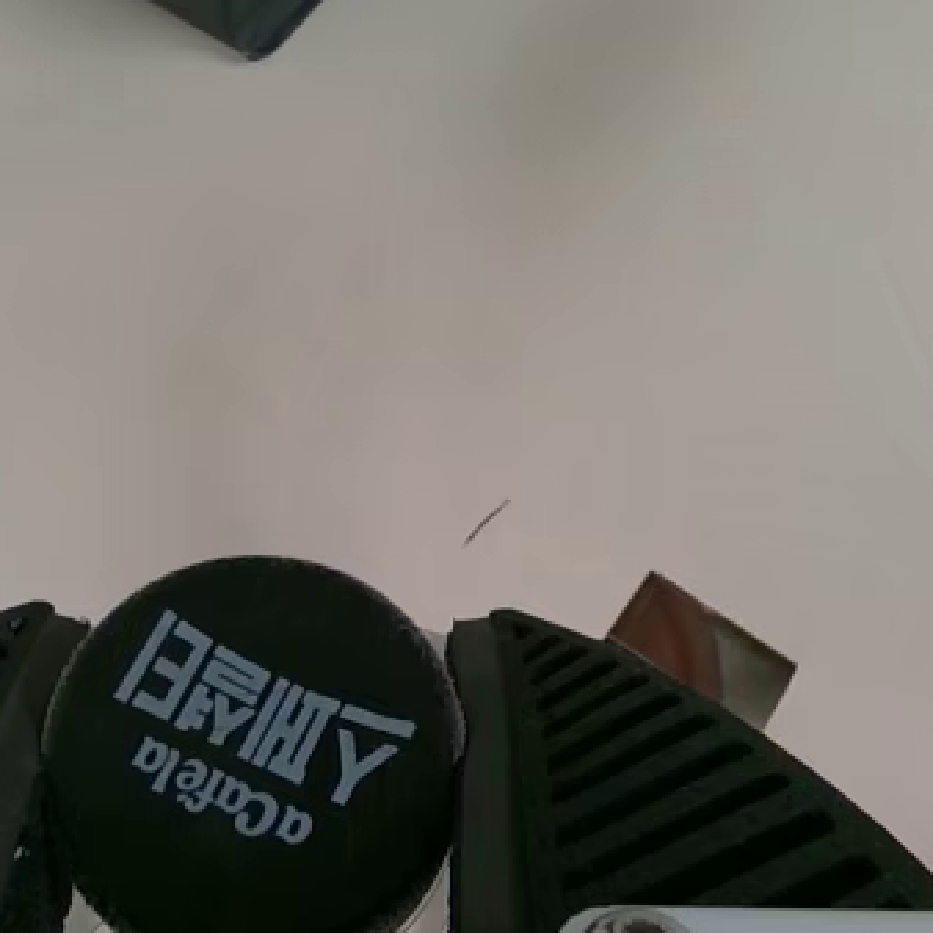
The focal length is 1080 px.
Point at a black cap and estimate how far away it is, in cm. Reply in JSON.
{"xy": [255, 721], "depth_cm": 9.8}
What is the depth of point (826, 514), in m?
0.386
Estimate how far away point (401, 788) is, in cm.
9.7
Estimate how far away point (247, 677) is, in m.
0.100
